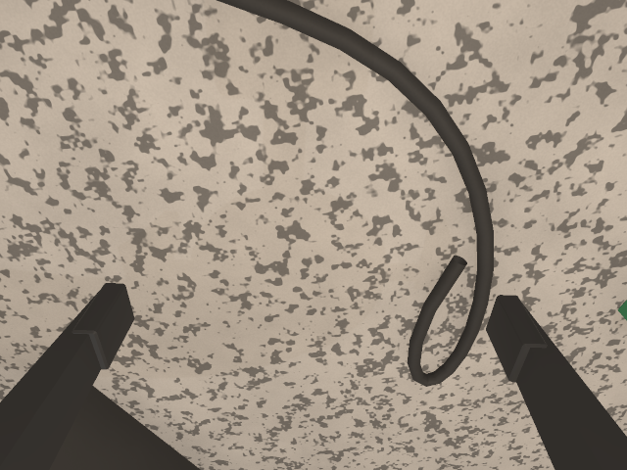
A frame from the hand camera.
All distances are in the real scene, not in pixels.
Operator: The spot at pixel (99,112) from the spot at pixel (167,6), distance? Roughly is fine. Say it as you would aloud.
Robot: Two inches.
Operator: how far away is the spot at pixel (334,101) from the spot at pixel (43,271)
Roughly is fine. Say it as you would aloud.
Robot: Six inches.
Operator: Need to know the nearer one: the spot at pixel (424,42) or the spot at pixel (43,271).
Robot: The spot at pixel (424,42).
Operator: how far is the spot at pixel (424,42) from the spot at pixel (420,365) in real life
Roughly is fine. Say it as you would aloud.
Robot: Six inches.
Operator: Is the spot at pixel (420,365) at a shallower depth than the spot at pixel (99,112)?
Robot: No.
Operator: Can you tell how far the spot at pixel (167,6) is from the camera? Roughly is fine. Say it as you would aloud.
Robot: Five inches.
